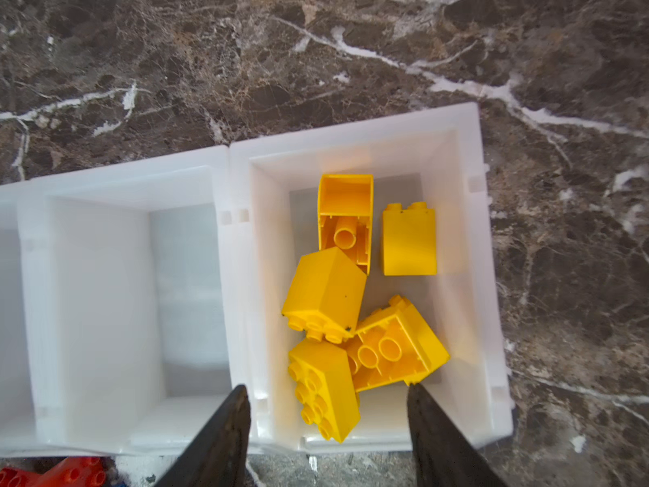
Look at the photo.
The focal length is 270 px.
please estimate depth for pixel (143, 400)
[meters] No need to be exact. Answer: about 0.20 meters
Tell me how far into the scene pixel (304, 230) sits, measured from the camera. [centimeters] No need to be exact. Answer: about 21 centimeters
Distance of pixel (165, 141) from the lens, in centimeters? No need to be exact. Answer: about 23 centimeters
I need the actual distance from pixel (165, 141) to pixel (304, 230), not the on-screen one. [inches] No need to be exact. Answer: about 6 inches
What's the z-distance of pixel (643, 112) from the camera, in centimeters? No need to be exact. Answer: about 18 centimeters
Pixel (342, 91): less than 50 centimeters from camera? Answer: yes
